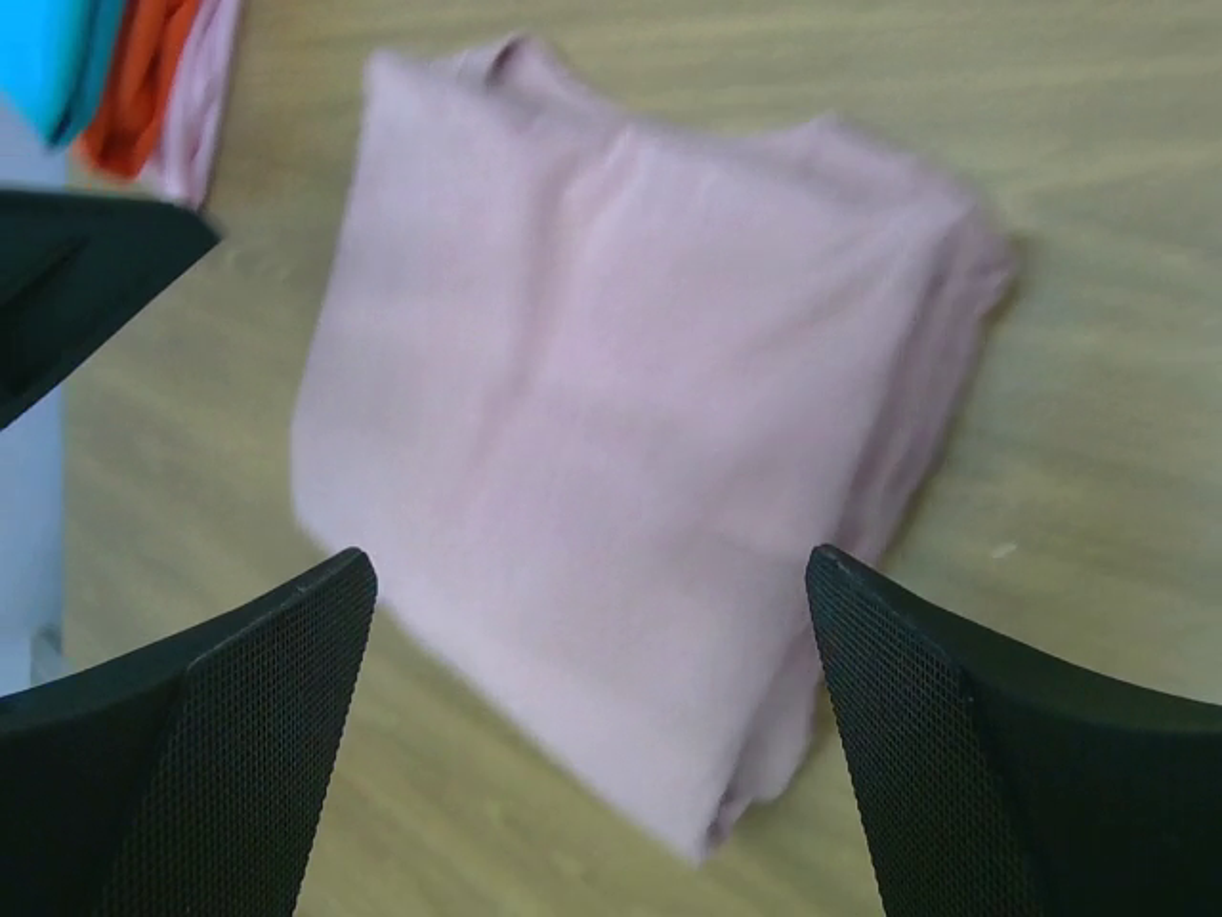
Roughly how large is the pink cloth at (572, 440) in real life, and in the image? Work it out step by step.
Actual span ≈ 22.2 cm
Edge pixels: (467, 678), (707, 137)
Span in pixels = √((707 − 467)² + (678 − 137)²) = 592 px
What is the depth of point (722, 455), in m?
0.236
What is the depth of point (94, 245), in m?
0.212
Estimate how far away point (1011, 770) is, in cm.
7.2
